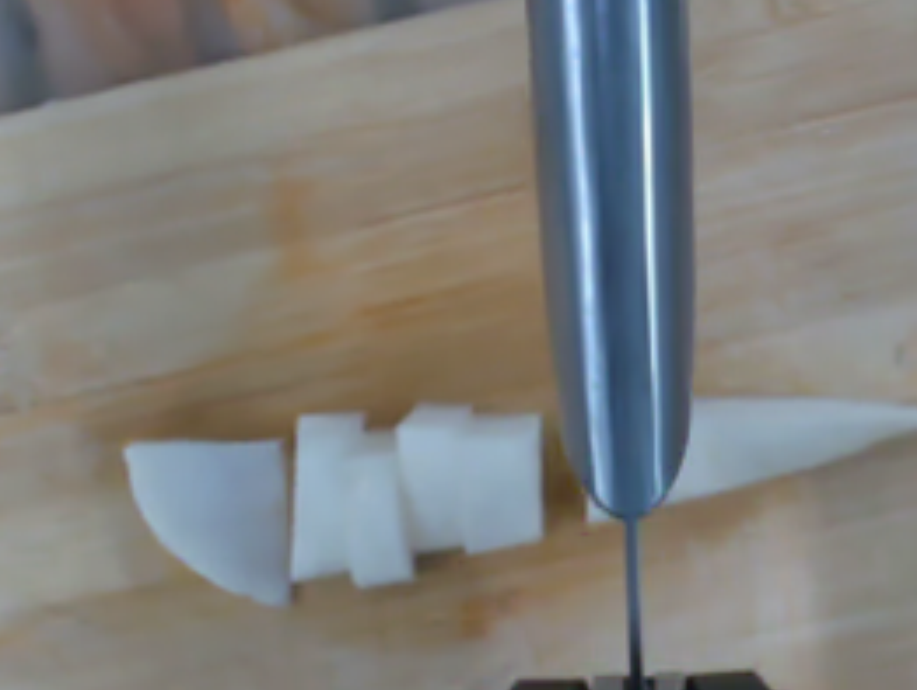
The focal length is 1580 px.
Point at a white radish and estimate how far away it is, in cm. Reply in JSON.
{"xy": [204, 485], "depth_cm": 32.0}
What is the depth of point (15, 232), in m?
0.326
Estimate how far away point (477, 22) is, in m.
0.321
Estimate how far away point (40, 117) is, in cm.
32.5
